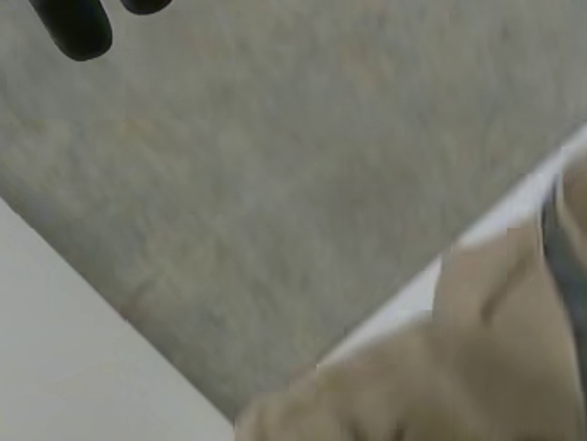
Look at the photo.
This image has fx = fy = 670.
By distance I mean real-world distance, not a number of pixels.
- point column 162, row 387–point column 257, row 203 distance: 14.8 cm
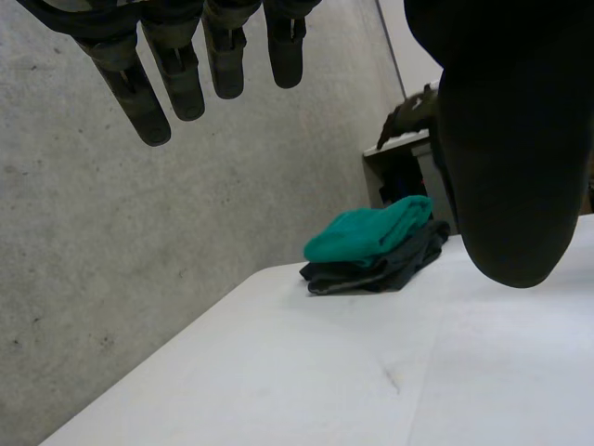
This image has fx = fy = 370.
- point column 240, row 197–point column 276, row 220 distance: 15.9 cm
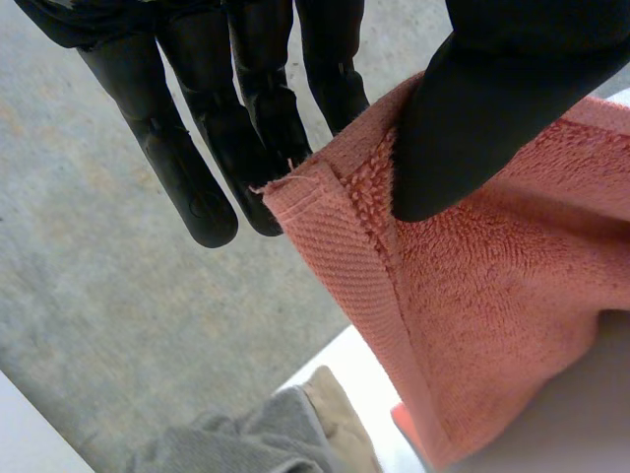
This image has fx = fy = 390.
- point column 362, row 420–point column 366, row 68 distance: 60.1 cm
